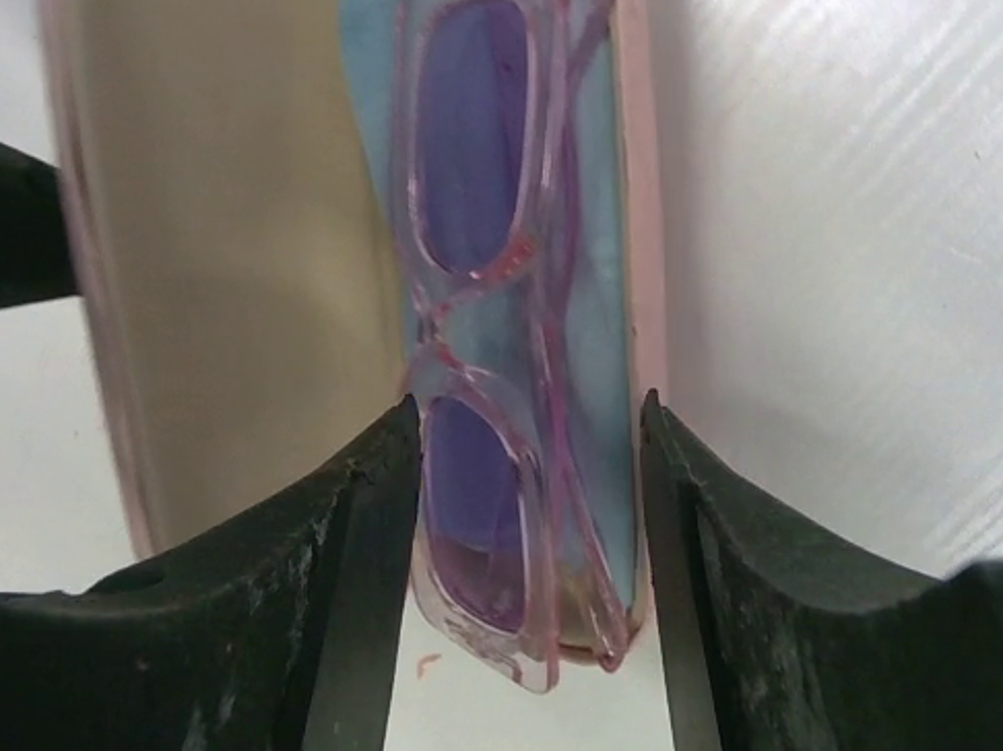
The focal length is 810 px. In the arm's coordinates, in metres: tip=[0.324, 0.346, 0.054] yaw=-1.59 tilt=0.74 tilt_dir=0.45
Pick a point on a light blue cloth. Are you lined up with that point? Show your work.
Light blue cloth: pixel (372, 1)
Going straight down, the gripper lands at: (553, 404)
Error right in the image ≈ -0.039 m
Error up in the image ≈ 0.078 m
Image right, in the arm's axes = (cos(yaw), sin(yaw)) = (cos(-1.59), sin(-1.59)) = (-0.019, -1.000)
Image up, in the arm's axes = (-sin(yaw), cos(yaw)) = (1.000, -0.019)
Move = error right × image right + error up × image up = -0.039 × (-0.019, -1.000) + 0.078 × (1.000, -0.019) = (0.079, 0.038) m
Goal = tip + move = (0.324, 0.346) + (0.079, 0.038) = (0.403, 0.384) m
Distance to move = √(0.079² + 0.038²) = 0.088 m
Lined up (within 0.02 m)? 0.088 ≥ 0.02, so no
